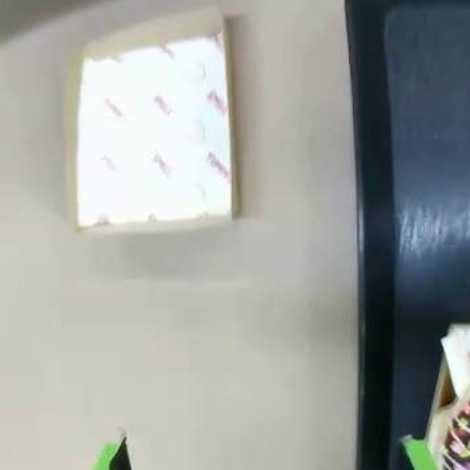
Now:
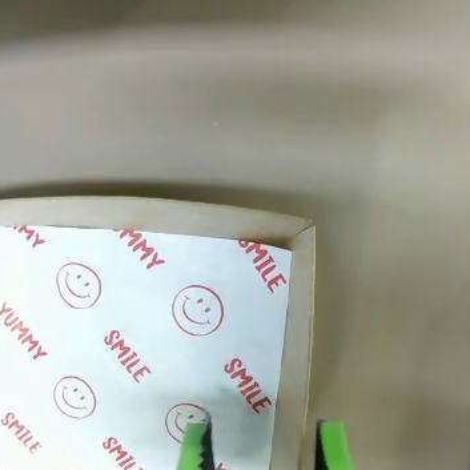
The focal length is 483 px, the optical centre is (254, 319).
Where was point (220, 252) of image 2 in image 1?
[200, 44]
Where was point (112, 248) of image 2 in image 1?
[154, 55]
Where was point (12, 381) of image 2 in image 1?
[106, 135]
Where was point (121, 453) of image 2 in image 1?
[161, 163]
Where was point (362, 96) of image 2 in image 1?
out of view
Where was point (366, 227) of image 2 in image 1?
[264, 20]
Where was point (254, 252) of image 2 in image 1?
[214, 40]
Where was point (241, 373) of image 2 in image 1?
[215, 98]
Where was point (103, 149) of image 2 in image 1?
[149, 20]
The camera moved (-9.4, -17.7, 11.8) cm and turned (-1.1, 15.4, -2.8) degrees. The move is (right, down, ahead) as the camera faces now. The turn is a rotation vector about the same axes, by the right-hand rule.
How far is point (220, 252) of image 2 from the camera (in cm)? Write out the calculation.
In image 1: (200, 44)
Lens distortion: too large to triangulate
Depth ≈ 15.4 cm
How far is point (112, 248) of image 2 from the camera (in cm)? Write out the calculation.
In image 1: (154, 55)
Lens distortion: too large to triangulate
Depth ≈ 15.7 cm
